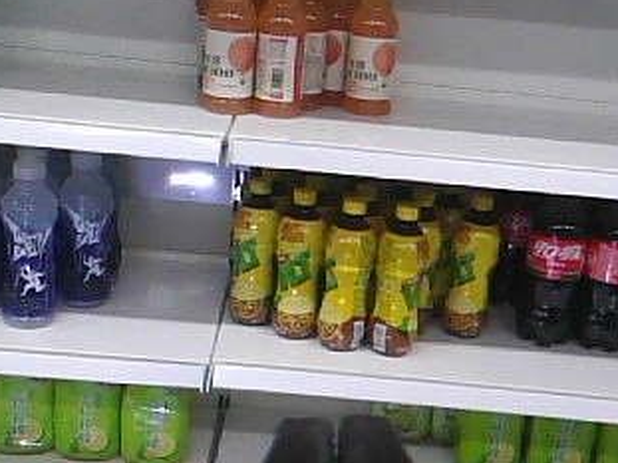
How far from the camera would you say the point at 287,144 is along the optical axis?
1.152 meters

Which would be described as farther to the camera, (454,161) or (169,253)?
(169,253)

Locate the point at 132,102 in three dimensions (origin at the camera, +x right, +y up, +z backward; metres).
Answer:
(-0.227, 0.166, -1.269)

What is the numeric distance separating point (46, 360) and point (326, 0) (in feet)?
1.965

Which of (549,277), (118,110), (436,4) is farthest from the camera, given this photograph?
(436,4)

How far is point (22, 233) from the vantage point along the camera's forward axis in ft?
4.161

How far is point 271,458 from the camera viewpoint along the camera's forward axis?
103 millimetres

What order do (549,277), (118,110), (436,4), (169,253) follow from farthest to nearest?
(169,253) > (436,4) > (549,277) > (118,110)

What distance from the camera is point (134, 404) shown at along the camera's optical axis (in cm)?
143.2

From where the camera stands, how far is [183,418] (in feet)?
4.819

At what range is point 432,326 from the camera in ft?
4.604

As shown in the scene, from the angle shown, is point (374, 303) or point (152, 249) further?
point (152, 249)

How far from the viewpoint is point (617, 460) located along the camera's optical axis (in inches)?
59.17

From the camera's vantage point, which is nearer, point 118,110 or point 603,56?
point 118,110

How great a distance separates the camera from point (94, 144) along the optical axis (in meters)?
1.152

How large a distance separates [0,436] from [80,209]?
39.0 centimetres

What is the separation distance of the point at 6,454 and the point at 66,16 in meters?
0.655

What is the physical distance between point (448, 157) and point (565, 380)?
36.2cm

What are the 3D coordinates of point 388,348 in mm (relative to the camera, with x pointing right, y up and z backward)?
(105, -157, -1304)

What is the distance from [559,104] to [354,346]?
0.499 metres

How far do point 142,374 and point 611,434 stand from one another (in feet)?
2.356

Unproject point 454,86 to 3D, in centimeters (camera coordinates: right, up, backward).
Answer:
(21.8, 21.9, -148.0)

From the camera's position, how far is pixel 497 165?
1.152 m
